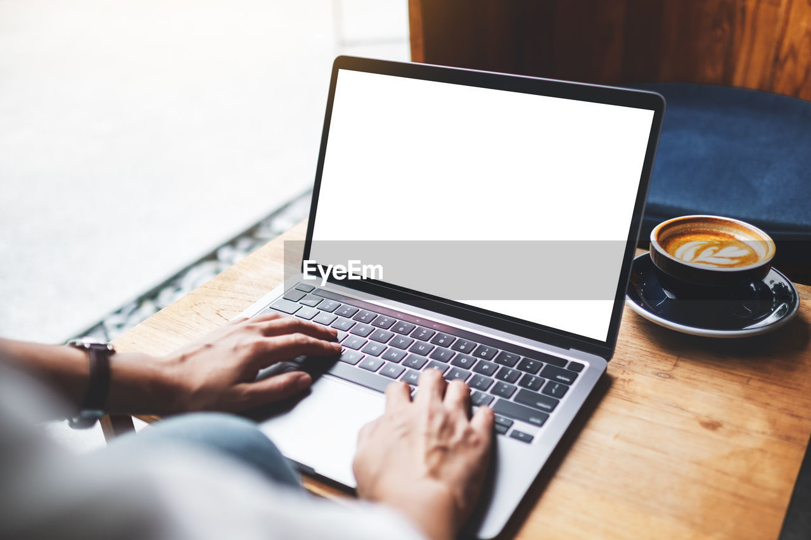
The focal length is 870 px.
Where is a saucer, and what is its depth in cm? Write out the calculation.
Position in the image: (713, 313)
Opposite edges: (625, 298), (796, 311)
Size in pixels = √((796 − 625)² + (311 − 298)²) = 171 px
True size ≈ 14.3 cm
Distance = focal length × true size ÷ size in pixels = 870 × 14.3 ÷ 171 = 72.8 cm
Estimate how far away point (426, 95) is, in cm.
73.1
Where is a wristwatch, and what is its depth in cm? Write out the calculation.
Position in the image: (93, 382)
Opposite edges: (87, 427), (97, 341)
Size in pixels = √((97 − 87)² + (427 − 341)²) = 87 px
True size ≈ 6.1 cm
Distance = focal length × true size ÷ size in pixels = 870 × 6.1 ÷ 87 = 61.0 cm
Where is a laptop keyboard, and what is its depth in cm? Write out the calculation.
Position in the image: (439, 351)
Opposite edges: (263, 309), (561, 397)
Size in pixels = √((561 − 263)² + (397 − 309)²) = 311 px
True size ≈ 24.0 cm
Distance = focal length × true size ÷ size in pixels = 870 × 24.0 ÷ 311 = 67.1 cm
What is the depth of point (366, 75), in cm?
75.8
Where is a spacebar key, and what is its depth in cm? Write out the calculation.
Position in the image: (359, 376)
Opposite edges: (329, 368), (388, 385)
Size in pixels = √((388 − 329)² + (385 − 368)²) = 61 px
True size ≈ 4.7 cm
Distance = focal length × true size ÷ size in pixels = 870 × 4.7 ÷ 61 = 67.0 cm
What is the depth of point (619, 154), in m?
0.657
